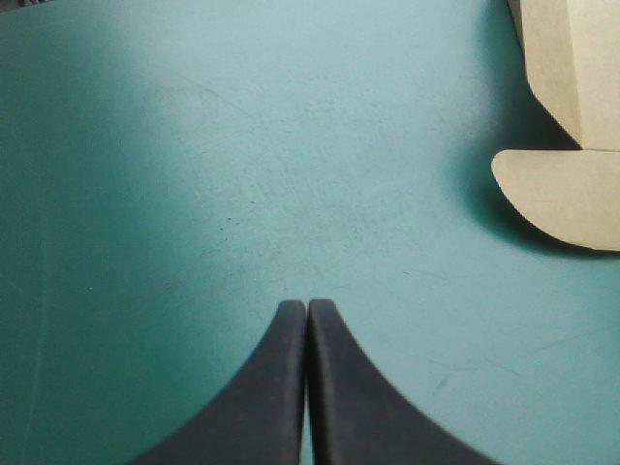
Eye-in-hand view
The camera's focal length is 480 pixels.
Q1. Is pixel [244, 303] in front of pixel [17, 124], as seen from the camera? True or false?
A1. True

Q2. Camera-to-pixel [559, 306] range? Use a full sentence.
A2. In this image, the depth of pixel [559, 306] is roughly 41.6cm.

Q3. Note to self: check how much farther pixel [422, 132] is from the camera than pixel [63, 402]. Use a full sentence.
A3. Along the optical axis, pixel [422, 132] is offset behind pixel [63, 402] by 13.9cm.

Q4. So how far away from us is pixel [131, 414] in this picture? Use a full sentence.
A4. The depth of pixel [131, 414] is 37.7cm.

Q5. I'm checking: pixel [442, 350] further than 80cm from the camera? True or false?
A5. False

